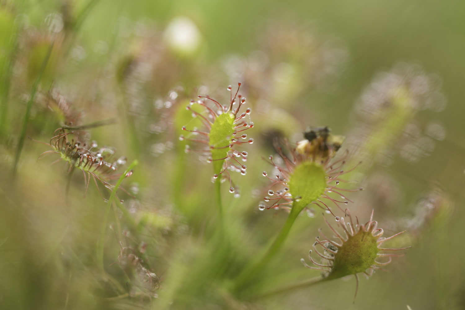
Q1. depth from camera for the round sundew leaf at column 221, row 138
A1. 5.9 cm

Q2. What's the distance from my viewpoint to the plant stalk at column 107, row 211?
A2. 5.5 cm

